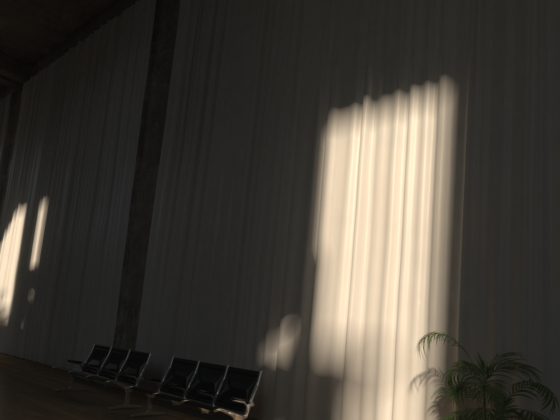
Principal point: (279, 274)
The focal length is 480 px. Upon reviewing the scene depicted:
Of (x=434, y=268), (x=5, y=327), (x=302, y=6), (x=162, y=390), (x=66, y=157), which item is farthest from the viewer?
(x=5, y=327)

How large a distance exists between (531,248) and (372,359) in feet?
6.88

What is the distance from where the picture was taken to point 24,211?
45.8 ft

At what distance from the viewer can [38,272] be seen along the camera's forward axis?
41.1 feet

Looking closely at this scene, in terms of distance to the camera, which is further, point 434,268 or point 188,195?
point 188,195

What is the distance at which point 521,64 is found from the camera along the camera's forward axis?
5024mm

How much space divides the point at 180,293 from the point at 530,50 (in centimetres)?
614

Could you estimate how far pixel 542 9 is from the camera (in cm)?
493

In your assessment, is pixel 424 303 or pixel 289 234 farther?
pixel 289 234

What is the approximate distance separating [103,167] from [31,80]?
6.62m

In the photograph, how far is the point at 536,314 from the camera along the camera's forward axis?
456 cm

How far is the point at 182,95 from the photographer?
9340mm

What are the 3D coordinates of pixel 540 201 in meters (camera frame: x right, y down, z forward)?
(2.52, -0.71, 4.66)

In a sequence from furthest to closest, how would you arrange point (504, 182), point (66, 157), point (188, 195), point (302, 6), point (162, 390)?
point (66, 157) → point (188, 195) → point (302, 6) → point (162, 390) → point (504, 182)

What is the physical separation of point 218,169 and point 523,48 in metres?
4.81

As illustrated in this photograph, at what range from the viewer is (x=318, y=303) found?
20.6 feet

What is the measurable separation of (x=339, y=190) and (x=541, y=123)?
2.46m

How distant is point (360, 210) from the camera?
6.05 metres

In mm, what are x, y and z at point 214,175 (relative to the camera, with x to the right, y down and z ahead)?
(-1121, -1701, 8244)

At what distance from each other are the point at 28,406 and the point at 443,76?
685 cm

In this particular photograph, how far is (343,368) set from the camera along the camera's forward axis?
5966mm

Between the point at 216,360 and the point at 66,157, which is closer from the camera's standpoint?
the point at 216,360

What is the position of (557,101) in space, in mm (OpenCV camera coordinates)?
(2746, -1717, 4756)
